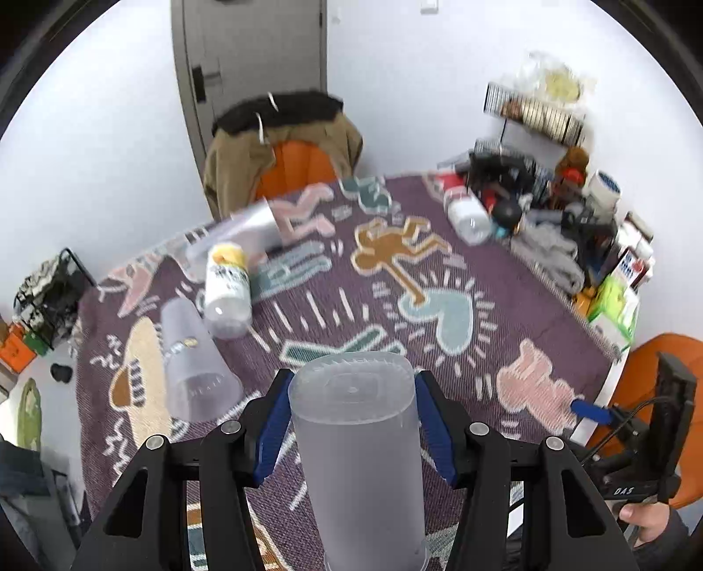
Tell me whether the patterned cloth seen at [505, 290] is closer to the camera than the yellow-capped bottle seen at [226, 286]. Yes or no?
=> no
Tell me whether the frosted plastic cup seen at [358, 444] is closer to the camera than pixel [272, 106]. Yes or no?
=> yes
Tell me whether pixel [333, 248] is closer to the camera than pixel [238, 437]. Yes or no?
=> no
